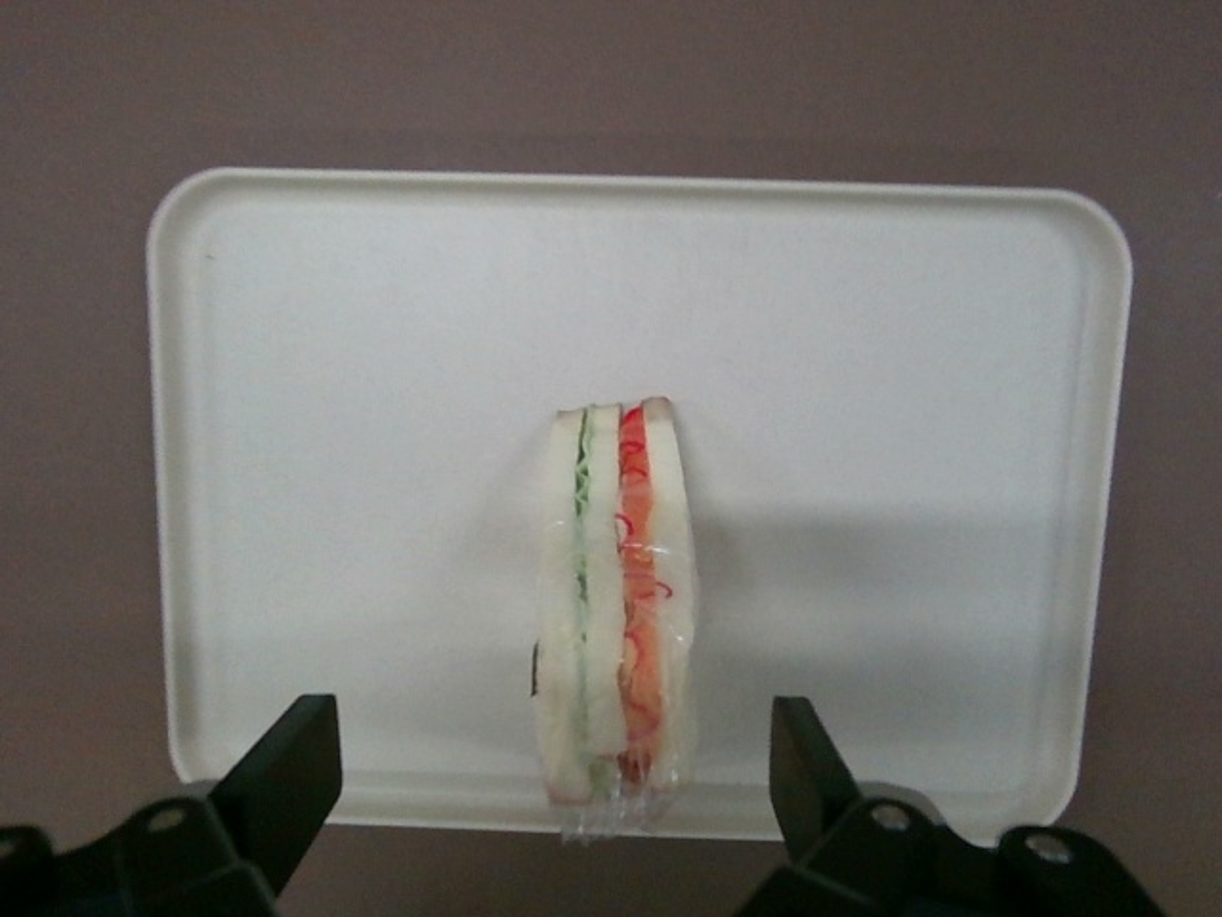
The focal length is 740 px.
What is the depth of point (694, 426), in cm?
30.0
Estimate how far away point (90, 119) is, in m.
0.292
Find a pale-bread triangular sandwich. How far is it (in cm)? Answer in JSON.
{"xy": [615, 610], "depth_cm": 23.5}
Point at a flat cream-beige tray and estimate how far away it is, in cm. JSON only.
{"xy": [346, 381], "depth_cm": 30.0}
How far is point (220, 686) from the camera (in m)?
0.315
